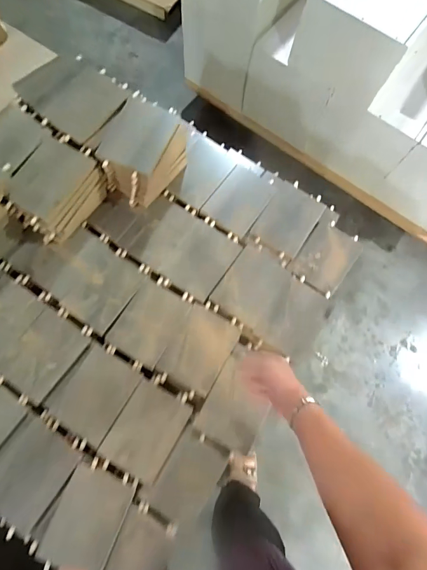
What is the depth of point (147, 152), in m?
0.71
